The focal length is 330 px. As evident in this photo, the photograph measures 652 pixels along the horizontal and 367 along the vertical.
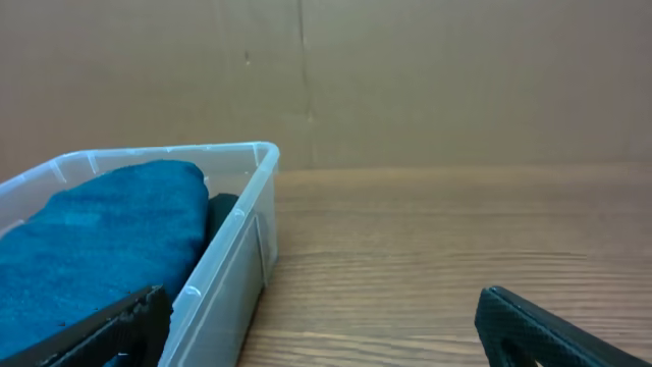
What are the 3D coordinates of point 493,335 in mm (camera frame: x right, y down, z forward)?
(45, 40, 86)

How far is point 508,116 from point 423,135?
149 mm

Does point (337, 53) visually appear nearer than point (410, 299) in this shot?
No

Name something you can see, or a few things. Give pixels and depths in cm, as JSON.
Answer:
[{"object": "brown cardboard wall", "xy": [409, 70], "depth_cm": 57.1}]

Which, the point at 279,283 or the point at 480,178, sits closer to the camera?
the point at 279,283

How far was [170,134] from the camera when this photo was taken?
664 millimetres

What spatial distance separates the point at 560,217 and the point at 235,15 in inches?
23.25

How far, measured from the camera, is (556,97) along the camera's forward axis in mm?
560

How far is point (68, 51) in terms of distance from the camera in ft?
2.03

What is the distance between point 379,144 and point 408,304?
354 mm

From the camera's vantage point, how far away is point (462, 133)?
0.60m

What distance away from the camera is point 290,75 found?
0.59 m

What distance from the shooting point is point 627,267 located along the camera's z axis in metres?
0.35

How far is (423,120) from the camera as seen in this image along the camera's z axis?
60.1cm

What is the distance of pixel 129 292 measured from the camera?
0.21 meters

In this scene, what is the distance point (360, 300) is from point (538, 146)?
47.2 centimetres

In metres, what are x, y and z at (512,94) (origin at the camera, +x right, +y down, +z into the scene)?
(0.328, -0.152, 0.567)

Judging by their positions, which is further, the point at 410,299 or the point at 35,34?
the point at 35,34
